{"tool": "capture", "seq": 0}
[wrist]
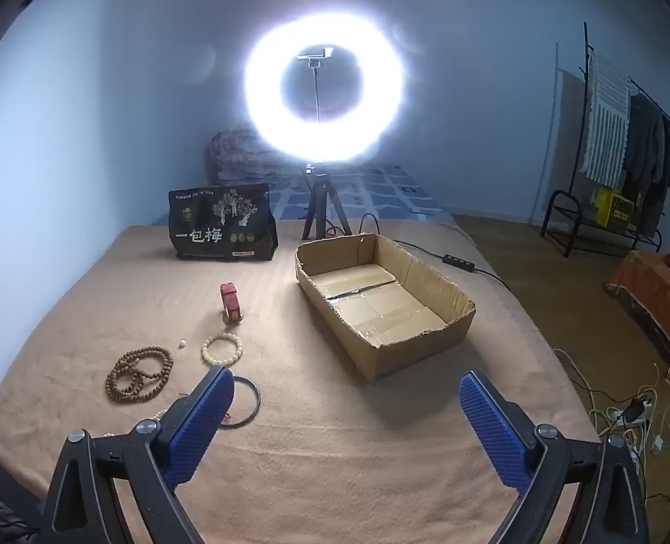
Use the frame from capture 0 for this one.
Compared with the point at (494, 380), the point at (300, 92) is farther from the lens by one hundred thirty-five millimetres.
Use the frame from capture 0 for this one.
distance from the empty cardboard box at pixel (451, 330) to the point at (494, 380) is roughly ninety-four millimetres
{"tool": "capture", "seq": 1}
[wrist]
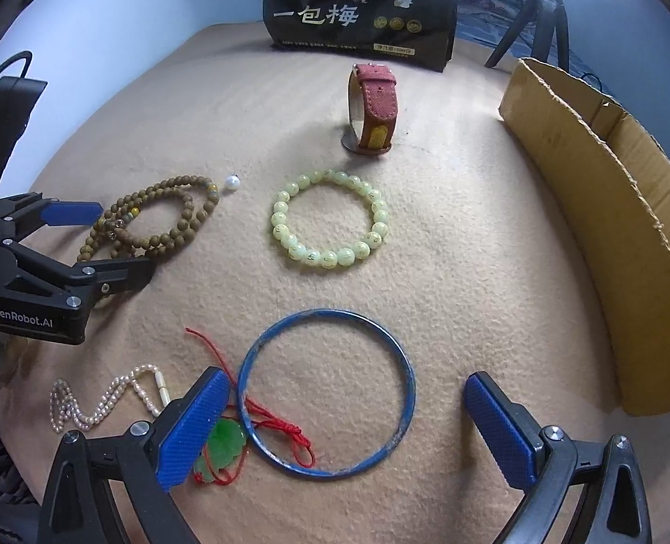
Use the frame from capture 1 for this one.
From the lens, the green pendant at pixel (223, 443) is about ninety-five millimetres away.
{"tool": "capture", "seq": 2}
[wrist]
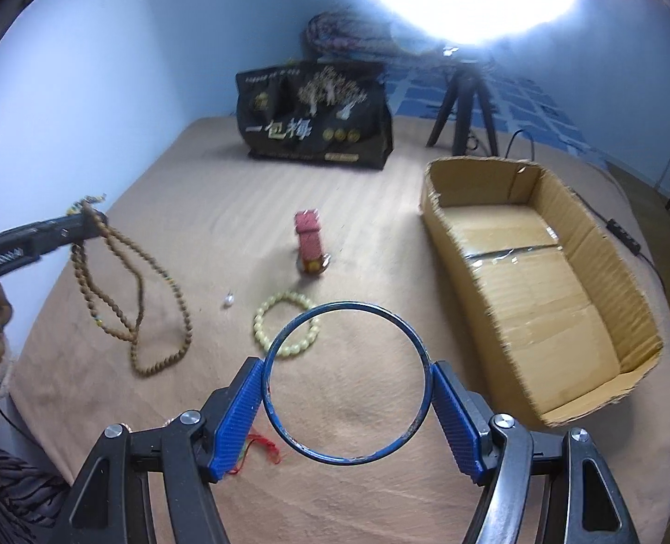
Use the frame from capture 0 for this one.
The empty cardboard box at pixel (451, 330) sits three hundred nineteen millimetres from the camera.
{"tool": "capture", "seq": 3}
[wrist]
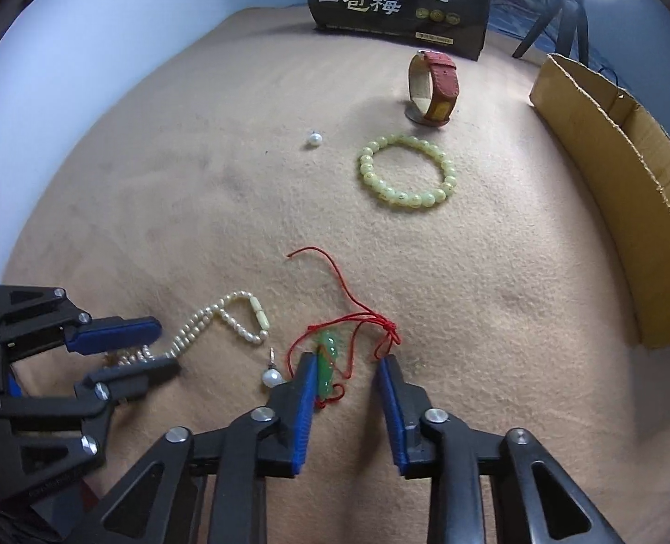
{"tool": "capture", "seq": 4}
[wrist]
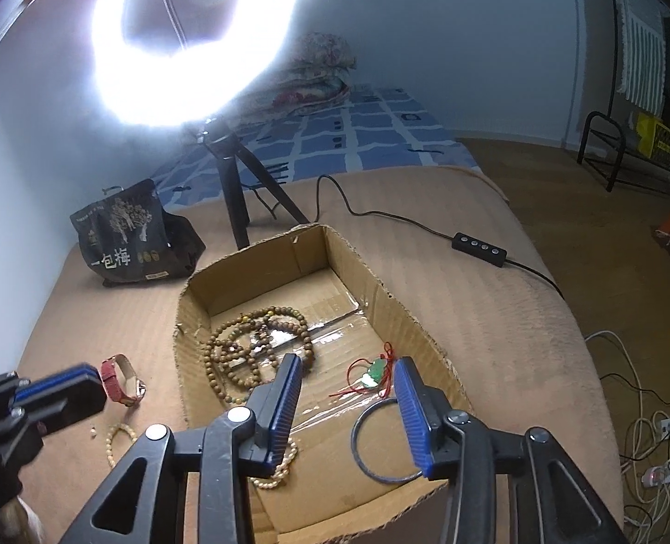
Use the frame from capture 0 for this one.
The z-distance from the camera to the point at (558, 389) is two hundred eighty-two millimetres.
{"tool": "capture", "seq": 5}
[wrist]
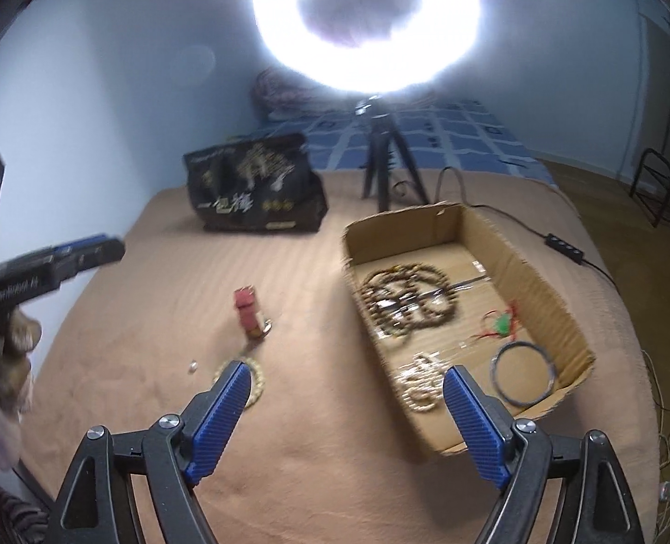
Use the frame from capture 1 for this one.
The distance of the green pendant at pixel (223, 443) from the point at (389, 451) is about sixty-seven millimetres.
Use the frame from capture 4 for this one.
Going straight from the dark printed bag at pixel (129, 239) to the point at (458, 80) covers one thousand six hundred twenty-four millimetres.
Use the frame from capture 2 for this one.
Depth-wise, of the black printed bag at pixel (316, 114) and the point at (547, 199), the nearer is the point at (547, 199).
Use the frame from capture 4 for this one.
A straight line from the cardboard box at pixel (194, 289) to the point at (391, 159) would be four hundred fifty-six millimetres long.
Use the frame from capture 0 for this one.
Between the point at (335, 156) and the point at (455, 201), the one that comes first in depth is the point at (335, 156).
